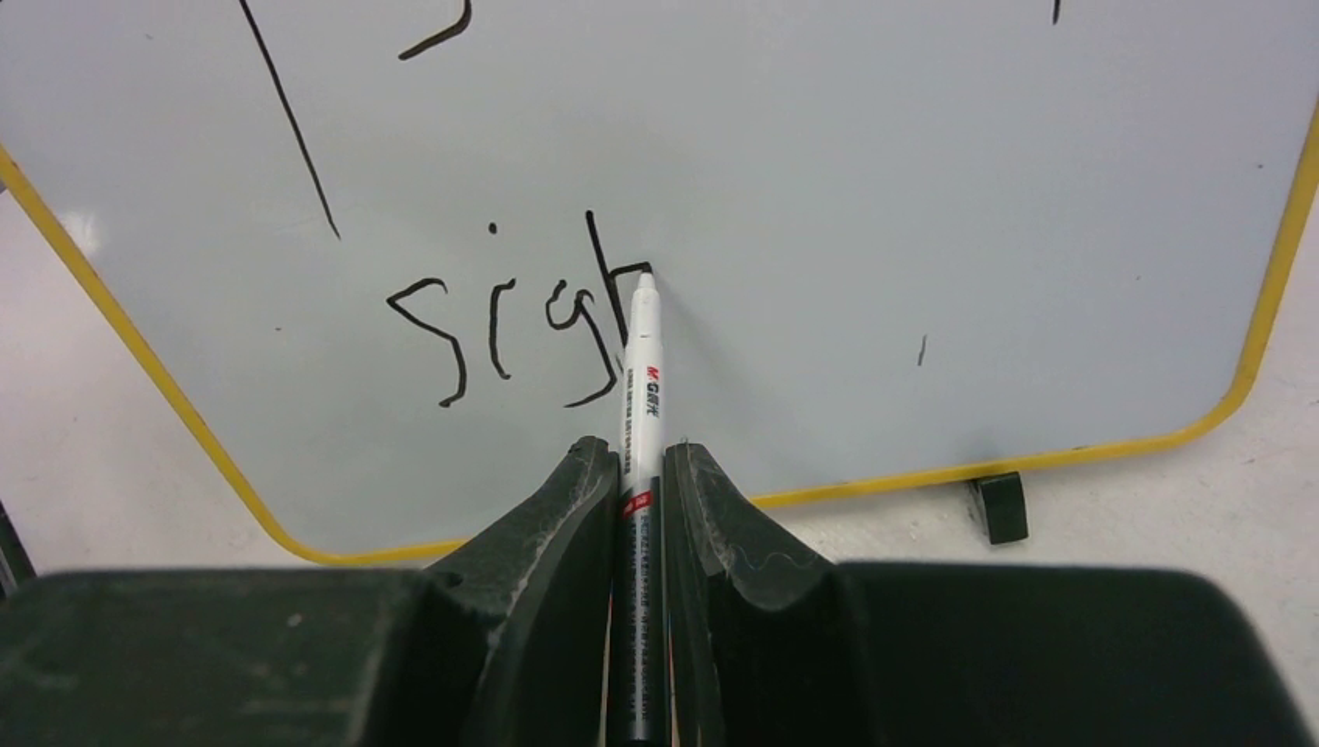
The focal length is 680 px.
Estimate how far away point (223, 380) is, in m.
0.22
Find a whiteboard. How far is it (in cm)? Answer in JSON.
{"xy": [949, 198], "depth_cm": 18.4}
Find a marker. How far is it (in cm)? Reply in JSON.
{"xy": [638, 629], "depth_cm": 10.5}
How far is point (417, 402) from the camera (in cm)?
22.7
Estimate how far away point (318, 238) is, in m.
0.20
